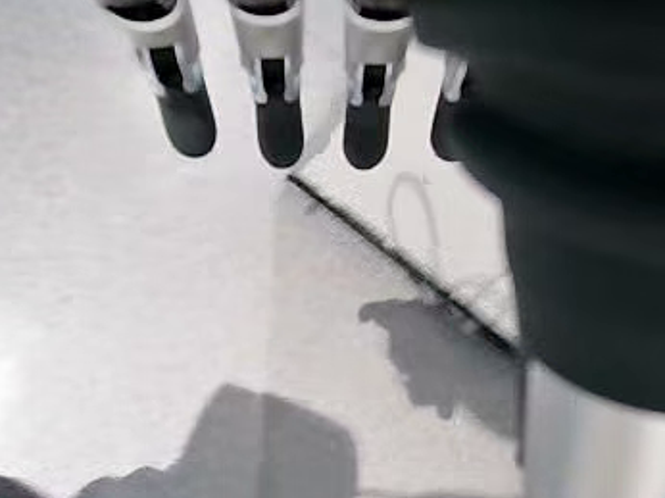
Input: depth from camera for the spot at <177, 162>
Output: 573 millimeters
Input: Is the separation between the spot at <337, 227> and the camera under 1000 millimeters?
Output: yes
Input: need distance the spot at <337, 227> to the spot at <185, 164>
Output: 156 millimeters
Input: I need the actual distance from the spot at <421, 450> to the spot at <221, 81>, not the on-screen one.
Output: 412 millimeters
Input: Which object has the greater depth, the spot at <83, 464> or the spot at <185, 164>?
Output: the spot at <185, 164>
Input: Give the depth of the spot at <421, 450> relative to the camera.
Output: 528 millimeters
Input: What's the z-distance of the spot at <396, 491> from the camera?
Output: 508 millimeters
